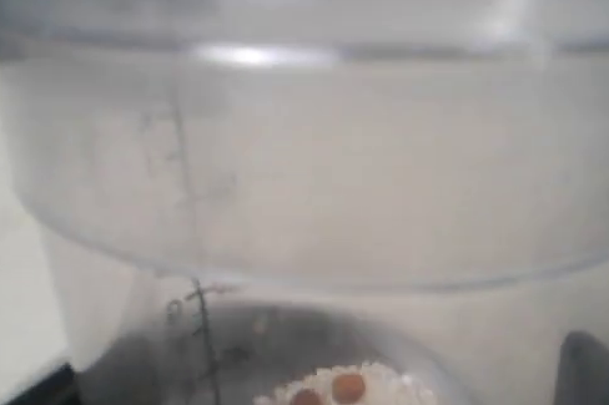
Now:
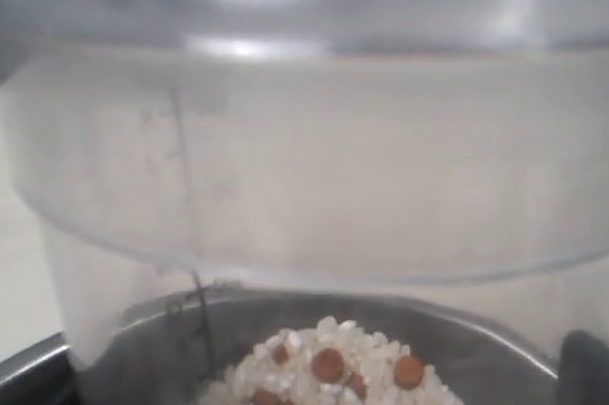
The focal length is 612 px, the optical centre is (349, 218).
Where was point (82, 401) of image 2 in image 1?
on the gripper
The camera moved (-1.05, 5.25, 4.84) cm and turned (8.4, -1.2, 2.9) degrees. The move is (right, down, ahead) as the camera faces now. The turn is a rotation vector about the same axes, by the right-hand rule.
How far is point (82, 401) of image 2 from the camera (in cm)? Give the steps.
Same point in image 1: it moves with the camera, so can't triangulate
Estimated depth ≈ 9.2 cm
